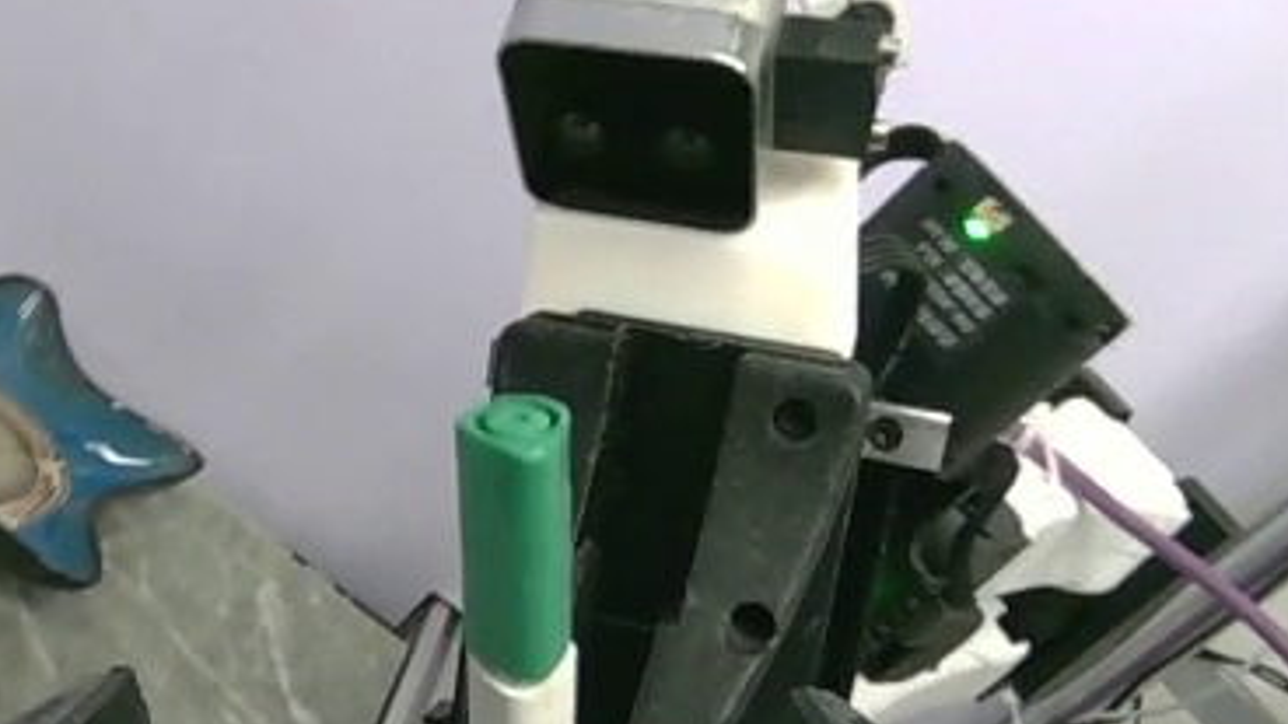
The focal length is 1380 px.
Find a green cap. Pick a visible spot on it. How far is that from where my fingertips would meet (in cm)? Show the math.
Where the fingertips would meet: pixel (462, 714), depth ≈ 14.9 cm
Green cap: pixel (516, 491), depth ≈ 13.8 cm
Forward = object depth - fingertip depth = 13.8 - 14.9 = -1.1 cm
Right of the fingertips ≈ 0.6 cm
Down from the fingertips ≈ -2.4 cm
Distance = √(forward² + right² + down²) = √((-1.1)² + 0.6² + (-2.4)²) = 2.7 cm
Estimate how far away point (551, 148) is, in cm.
22.9
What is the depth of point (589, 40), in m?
0.206
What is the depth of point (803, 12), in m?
0.226
